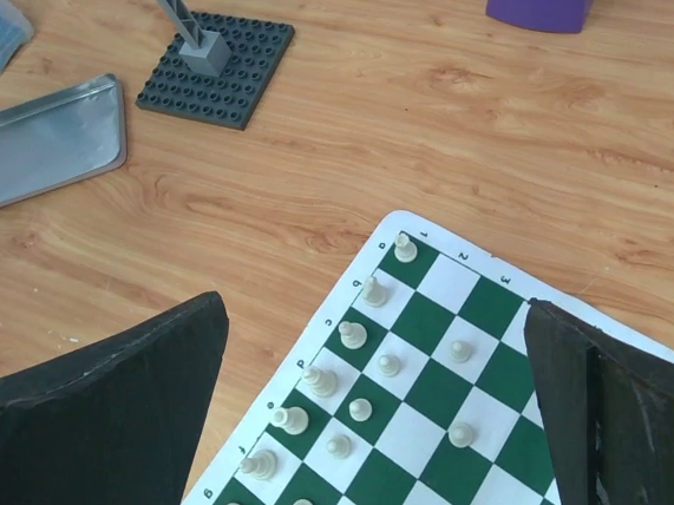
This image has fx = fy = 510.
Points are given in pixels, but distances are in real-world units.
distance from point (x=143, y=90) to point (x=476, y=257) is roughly 38.3 centimeters
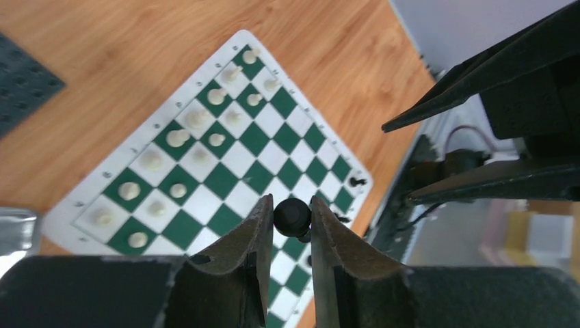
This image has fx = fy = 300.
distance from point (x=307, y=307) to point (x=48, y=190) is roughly 35.8 centimeters
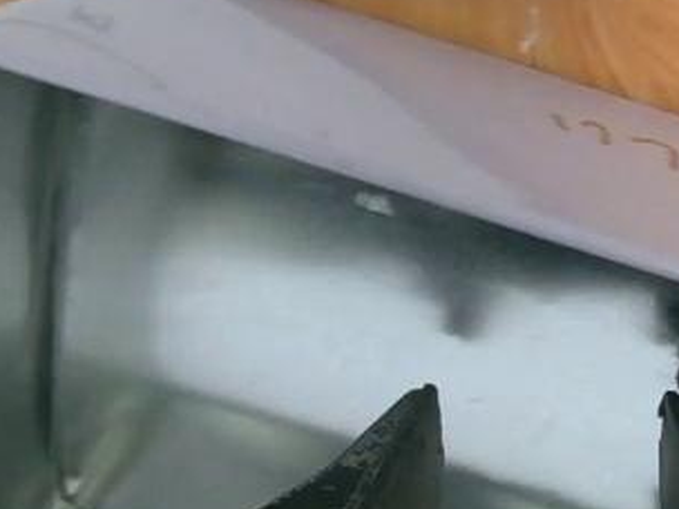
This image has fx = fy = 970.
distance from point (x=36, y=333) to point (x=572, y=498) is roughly 9.7 centimeters
